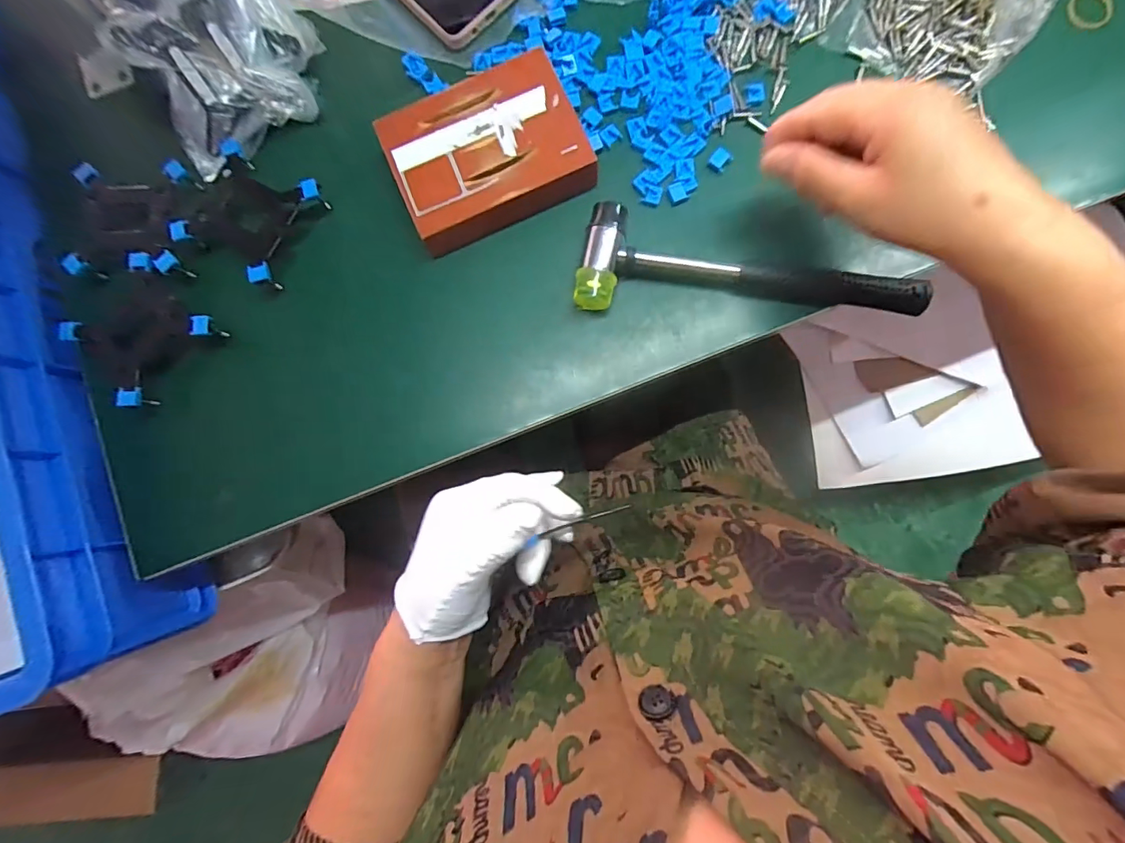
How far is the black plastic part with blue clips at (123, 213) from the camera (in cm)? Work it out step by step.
Edges: (65, 271), (193, 272)
True span ≈ 9.9 cm
Apparent span = √((193 − 65)² + (272 − 271)²) = 128 px
Focal length ≈ 480 px
Depth = focal length × true span ÷ apparent span = 480 × 9.9 ÷ 128 = 37.1 cm
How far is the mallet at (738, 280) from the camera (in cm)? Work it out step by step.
Edges: (585, 230), (922, 314)
True span ≈ 24.5 cm
Apparent span = √((922 − 585)² + (314 − 230)²) = 347 px
Depth = focal length × true span ÷ apparent span = 480 × 24.5 ÷ 347 = 33.9 cm
